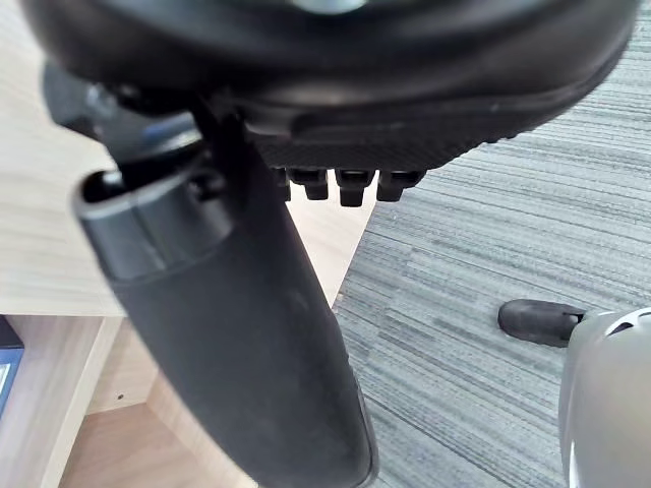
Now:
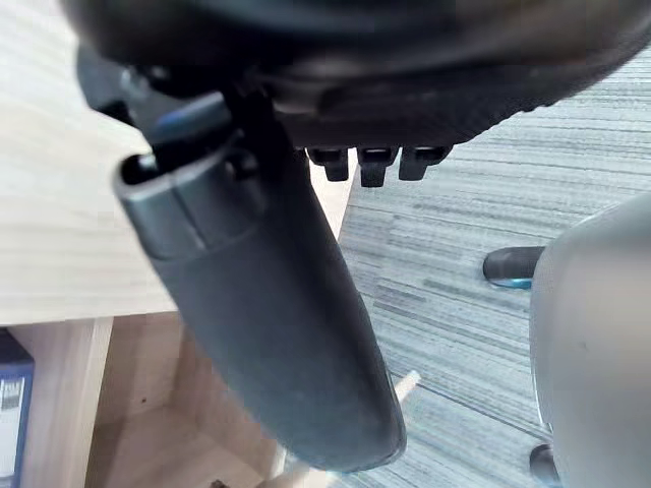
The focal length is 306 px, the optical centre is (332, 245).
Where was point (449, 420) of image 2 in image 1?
[442, 469]
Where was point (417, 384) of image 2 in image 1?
[413, 426]
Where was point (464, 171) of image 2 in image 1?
[490, 216]
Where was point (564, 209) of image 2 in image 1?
[586, 270]
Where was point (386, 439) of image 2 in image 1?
on the gripper
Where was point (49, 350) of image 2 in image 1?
[47, 338]
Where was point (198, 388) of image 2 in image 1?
hidden
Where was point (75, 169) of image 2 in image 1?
hidden
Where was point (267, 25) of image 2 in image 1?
on the gripper
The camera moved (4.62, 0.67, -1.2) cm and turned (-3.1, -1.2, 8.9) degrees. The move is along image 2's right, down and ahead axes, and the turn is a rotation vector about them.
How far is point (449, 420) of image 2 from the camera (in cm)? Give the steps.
Match in image 1: (442, 469)
Lens distortion: small
Without the rotation = (442, 469) rotated by (3.1, 1.2, -8.9) degrees = (477, 427)
Shift in x = 477 - 449 = 28 px
Pixels from centre = 477 - 332 = 145 px
Depth = (focal length × move right - pixels from centre × move ahead) / shift = (306 × 4.62 - 145 × (-1.2)) / 28 = (1413.72 - (-174)) / 28 = 1587.72 / 28 = 56.7 cm
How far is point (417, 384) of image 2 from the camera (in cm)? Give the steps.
Match in image 1: (413, 426)
Lens distortion: small
Without the rotation = (413, 426) rotated by (3.1, 1.2, -8.9) degrees = (443, 391)
Shift in x = 443 - 417 = 26 px
Pixels from centre = 443 - 332 = 111 px
Depth = (focal length × move right - pixels from centre × move ahead) / shift = (306 × 4.62 - 111 × (-1.2)) / 26 = (1413.72 - (-133.2)) / 26 = 1546.92 / 26 = 59.5 cm
